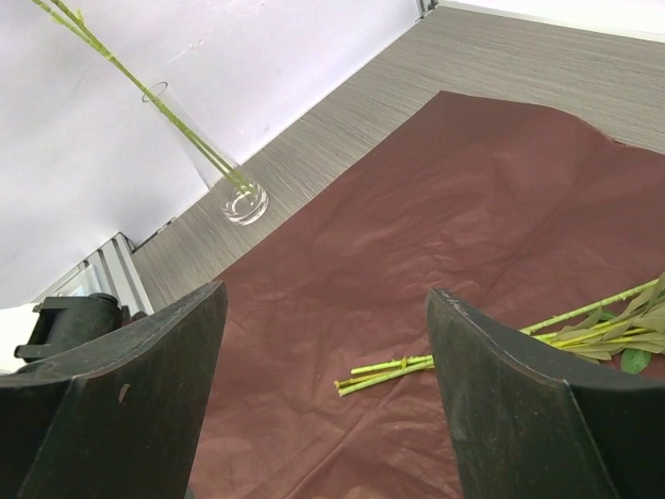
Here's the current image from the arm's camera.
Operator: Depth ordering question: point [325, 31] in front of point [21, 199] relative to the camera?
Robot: no
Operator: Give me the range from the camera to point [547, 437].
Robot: 68 mm
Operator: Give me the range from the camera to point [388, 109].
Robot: 633 mm
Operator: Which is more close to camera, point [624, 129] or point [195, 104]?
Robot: point [624, 129]
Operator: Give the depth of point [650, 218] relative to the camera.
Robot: 383 mm
